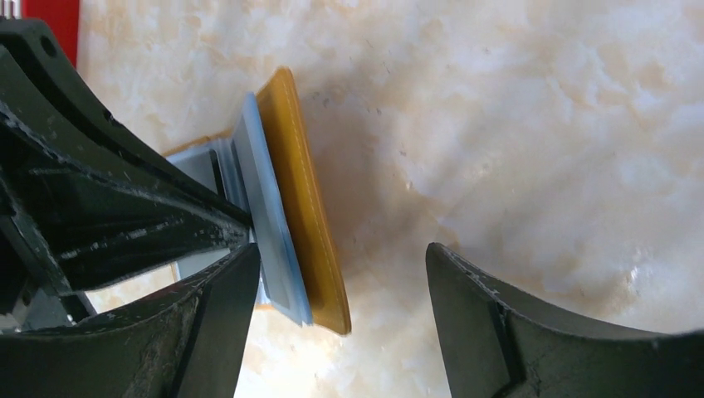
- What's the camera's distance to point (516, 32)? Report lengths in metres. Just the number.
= 0.131
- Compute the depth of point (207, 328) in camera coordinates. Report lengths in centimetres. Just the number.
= 9.3
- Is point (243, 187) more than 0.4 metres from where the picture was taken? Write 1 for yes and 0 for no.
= 0
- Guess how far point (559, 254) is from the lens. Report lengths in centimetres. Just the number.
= 13.1
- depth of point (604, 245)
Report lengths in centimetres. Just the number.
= 12.5
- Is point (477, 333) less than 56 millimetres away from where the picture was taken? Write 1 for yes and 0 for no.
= 0
